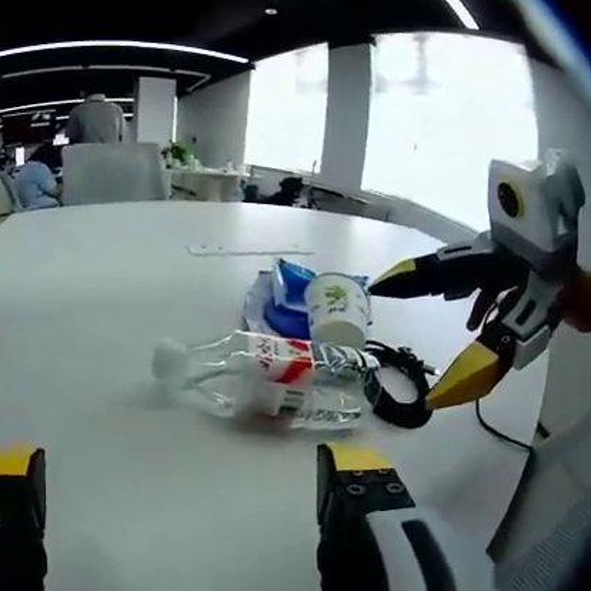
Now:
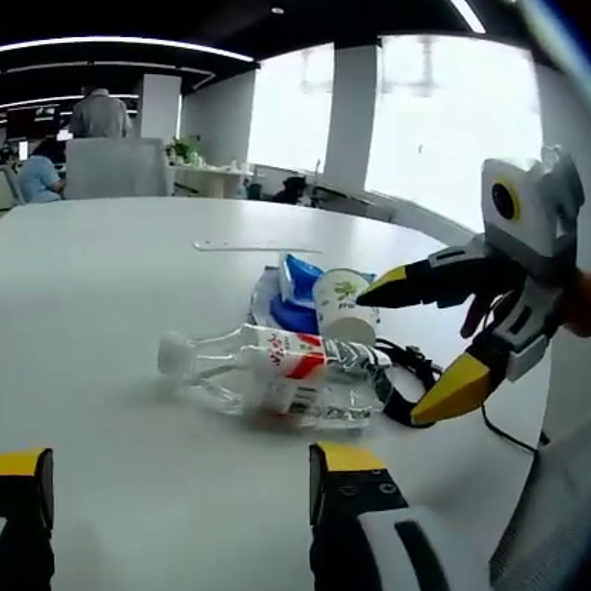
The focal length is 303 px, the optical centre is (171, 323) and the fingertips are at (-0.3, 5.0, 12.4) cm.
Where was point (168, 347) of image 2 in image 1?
[162, 353]
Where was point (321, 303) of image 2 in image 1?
[313, 307]
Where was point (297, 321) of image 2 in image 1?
[290, 325]
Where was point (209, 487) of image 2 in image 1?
[203, 487]
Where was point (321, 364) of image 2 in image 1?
[309, 368]
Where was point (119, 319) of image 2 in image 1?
[115, 326]
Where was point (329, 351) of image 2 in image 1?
[317, 356]
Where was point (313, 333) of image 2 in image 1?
[303, 337]
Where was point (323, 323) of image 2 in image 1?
[314, 327]
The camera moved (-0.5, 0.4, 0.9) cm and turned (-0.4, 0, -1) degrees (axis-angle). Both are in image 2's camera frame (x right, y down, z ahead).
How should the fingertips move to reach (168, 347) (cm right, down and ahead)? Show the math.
In image 1: (162, 353)
Lens distortion: small
With the camera's turn undone = (162, 353) rotated by (0.4, 0, 1) degrees = (162, 351)
Shift in x = 162 - 168 = -6 px, too small to triangulate
Depth by eye ≈ 21.0 cm
Right of the camera = (x - centre x) × depth / focal length = (168 - 171) × 21.0 / 303 = -0.2 cm
Down from the camera = (y - centre y) × depth / focal length = (347 - 323) × 21.0 / 303 = 1.7 cm
Offset = (right, down, depth) - fingertips = (-0.2, 1.7, 21.0) - (-0.3, 5.0, 12.4) = (0.1, -3.3, 8.6) cm
Is that point where the fingertips would close? no
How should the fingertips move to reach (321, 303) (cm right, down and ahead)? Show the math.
In image 1: (313, 307)
Lens distortion: too large to triangulate
Depth by eye ≈ 26.2 cm
Right of the camera ≈ 14.3 cm
Down from the camera ≈ -1.9 cm
Offset = (right, down, depth) - fingertips = (14.3, -1.9, 26.2) - (-0.3, 5.0, 12.4) = (14.6, -6.9, 13.8) cm
Is that point where the fingertips would close? no
